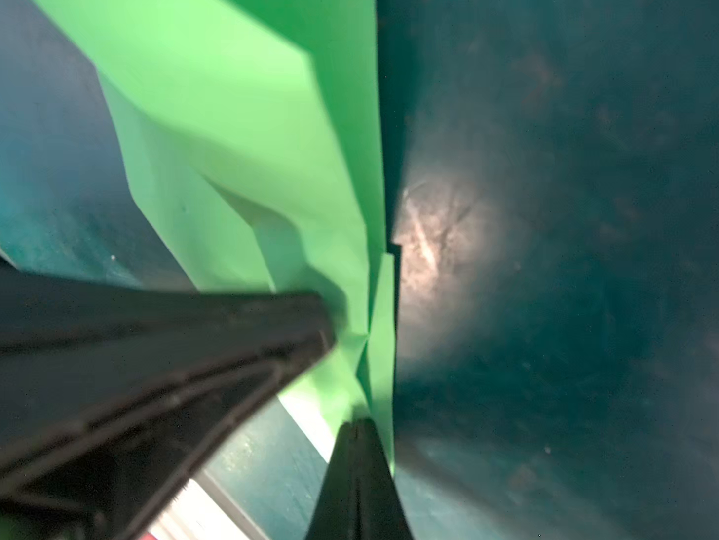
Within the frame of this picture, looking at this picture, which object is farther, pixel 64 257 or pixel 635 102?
pixel 64 257

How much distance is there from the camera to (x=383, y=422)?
0.091 m

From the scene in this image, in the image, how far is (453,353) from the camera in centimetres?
7.5

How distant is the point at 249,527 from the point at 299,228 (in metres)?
0.162

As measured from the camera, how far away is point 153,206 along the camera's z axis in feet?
0.357

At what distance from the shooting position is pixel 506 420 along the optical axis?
0.245ft

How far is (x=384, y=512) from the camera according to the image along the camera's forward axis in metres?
0.066

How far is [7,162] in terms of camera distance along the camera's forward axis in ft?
0.509

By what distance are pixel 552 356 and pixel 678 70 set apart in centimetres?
4.5

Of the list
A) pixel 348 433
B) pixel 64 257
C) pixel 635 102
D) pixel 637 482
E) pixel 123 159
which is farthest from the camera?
pixel 64 257

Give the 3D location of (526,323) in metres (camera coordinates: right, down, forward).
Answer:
(0.031, 0.009, 0.064)

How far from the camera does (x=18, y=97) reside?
0.127 metres

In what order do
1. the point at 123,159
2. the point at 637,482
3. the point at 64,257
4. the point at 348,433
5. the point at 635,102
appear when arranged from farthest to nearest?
the point at 64,257
the point at 123,159
the point at 348,433
the point at 637,482
the point at 635,102

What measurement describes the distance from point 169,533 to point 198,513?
0.214 ft

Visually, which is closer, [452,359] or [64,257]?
[452,359]

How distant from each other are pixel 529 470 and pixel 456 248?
5.0 cm

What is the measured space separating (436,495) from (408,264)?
64 mm

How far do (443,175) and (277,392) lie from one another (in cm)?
5.6

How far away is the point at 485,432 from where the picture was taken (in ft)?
0.257

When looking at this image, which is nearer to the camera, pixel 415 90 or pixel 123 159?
pixel 415 90

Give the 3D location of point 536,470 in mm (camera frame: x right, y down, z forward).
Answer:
(38, 41, 76)

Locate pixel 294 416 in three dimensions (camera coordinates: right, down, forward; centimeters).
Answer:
(-2.2, 4.5, 11.3)

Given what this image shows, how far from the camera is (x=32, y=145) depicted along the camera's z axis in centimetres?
13.6
